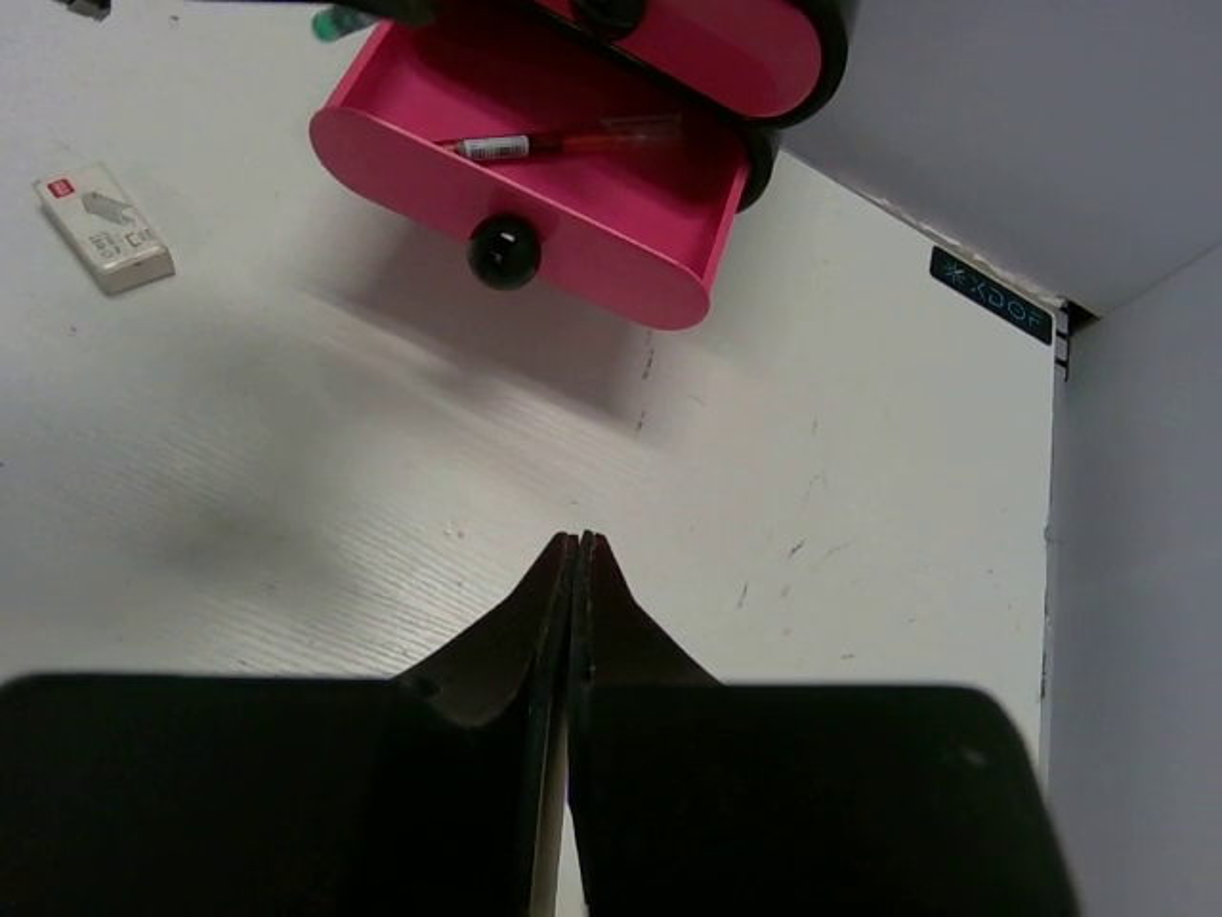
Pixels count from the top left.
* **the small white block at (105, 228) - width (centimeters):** 3.2
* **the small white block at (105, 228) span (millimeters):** 57
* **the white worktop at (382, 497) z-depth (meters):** 0.337
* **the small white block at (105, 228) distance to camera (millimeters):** 327
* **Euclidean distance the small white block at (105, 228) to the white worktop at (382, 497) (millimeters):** 170
